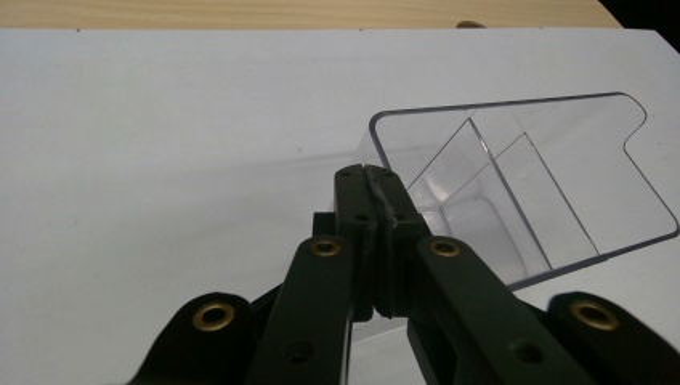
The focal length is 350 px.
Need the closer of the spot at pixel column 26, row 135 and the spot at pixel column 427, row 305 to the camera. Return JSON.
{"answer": "spot at pixel column 427, row 305"}
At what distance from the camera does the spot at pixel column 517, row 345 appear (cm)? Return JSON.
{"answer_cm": 5.1}
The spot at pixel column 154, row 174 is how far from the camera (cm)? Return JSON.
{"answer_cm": 18.9}
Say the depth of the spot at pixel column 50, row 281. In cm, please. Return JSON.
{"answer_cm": 15.5}
